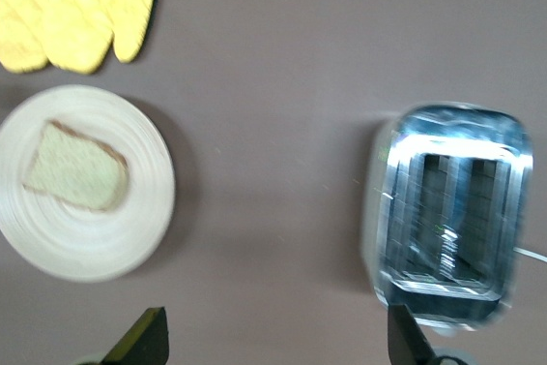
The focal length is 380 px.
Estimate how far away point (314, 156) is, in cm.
59.3
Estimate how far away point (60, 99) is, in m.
0.57
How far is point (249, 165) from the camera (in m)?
0.60
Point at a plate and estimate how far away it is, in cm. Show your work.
Pixel: (78, 244)
Edges: (83, 86), (83, 281)
Size in pixels = 281 - 86 = 195 px
True size ≈ 31.2 cm
Depth = focal length · true size / size in pixels = 380 · 31.2 / 195 = 60.8 cm
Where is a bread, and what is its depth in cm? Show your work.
Pixel: (75, 168)
Edges: (35, 152), (127, 187)
Size in pixels = √((127 - 35)² + (187 - 152)²) = 98 px
True size ≈ 15.0 cm
Depth = focal length · true size / size in pixels = 380 · 15.0 / 98 = 58.2 cm
